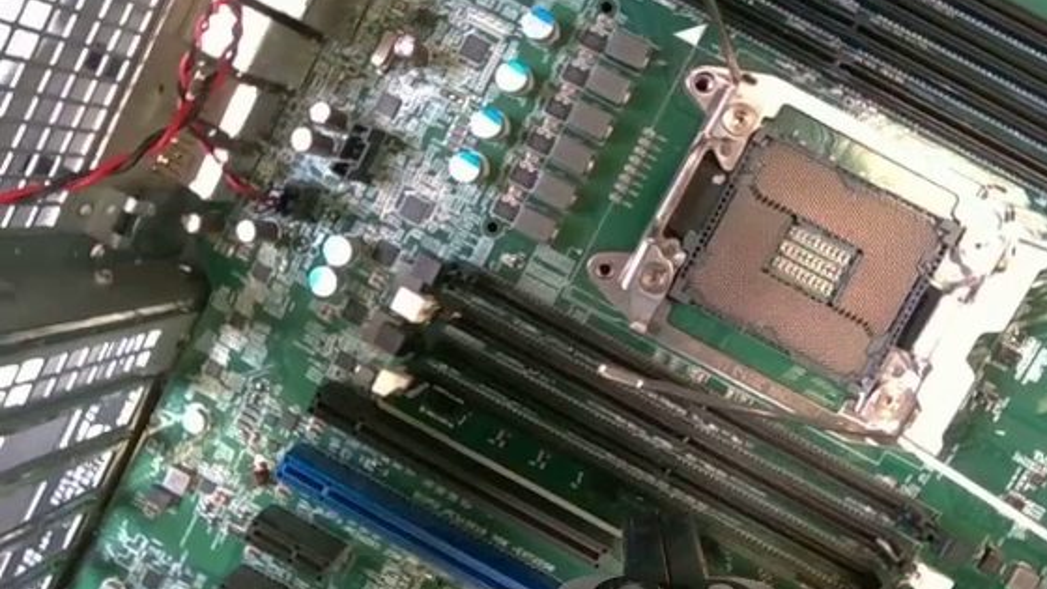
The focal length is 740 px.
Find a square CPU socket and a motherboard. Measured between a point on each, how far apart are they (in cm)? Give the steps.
Square CPU socket: at (816, 262), depth ≈ 19.7 cm
Motherboard: at (849, 301), depth ≈ 19.6 cm
Offset across the image ≈ 1.4 cm
Depth offset = 19.7 − 19.6 = 0.1 cm
Distance = √(offset across the image² + depth offset²) = √(1.4² + 0.1²) = 1.4 cm
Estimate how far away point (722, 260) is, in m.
0.197
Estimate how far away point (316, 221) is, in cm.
20.5
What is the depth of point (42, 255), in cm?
16.8
